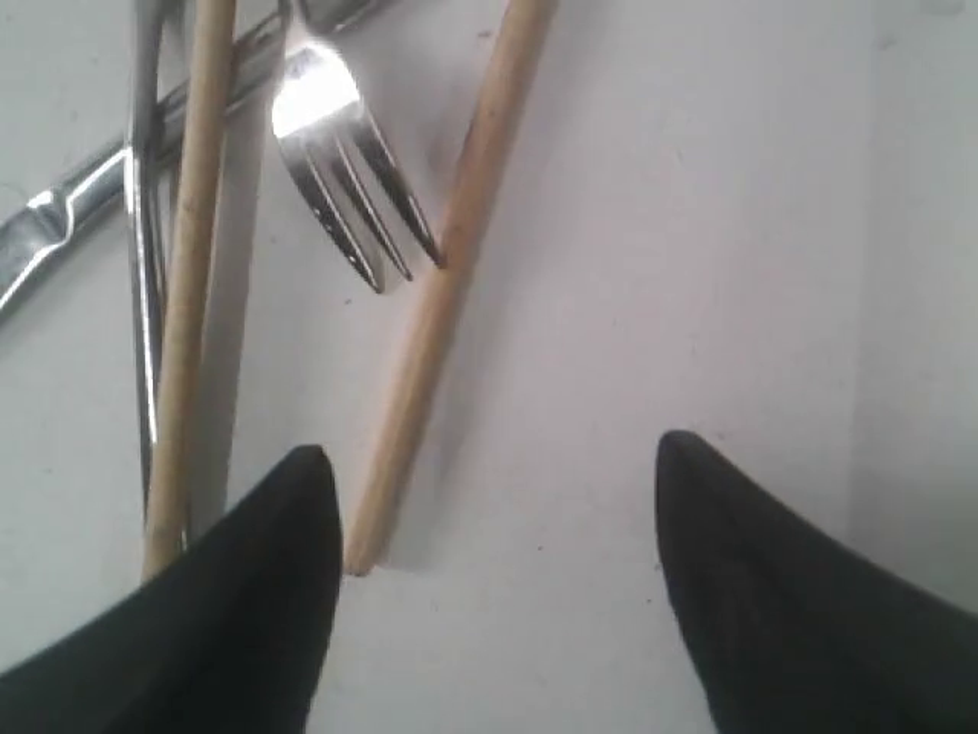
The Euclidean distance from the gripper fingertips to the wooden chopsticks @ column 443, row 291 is 0.062 m.
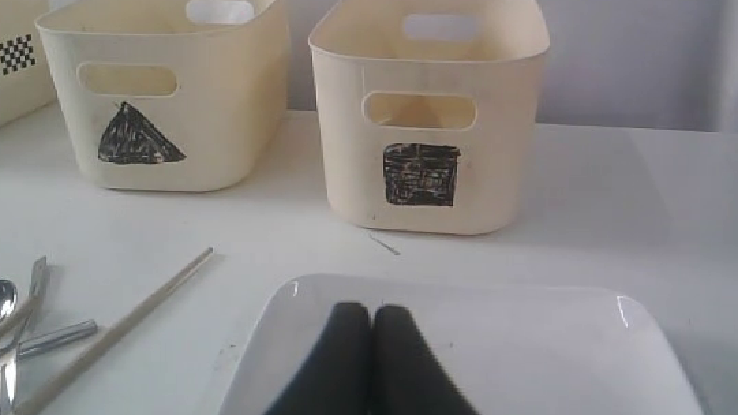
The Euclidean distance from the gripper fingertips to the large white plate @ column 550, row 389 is 0.290 m.
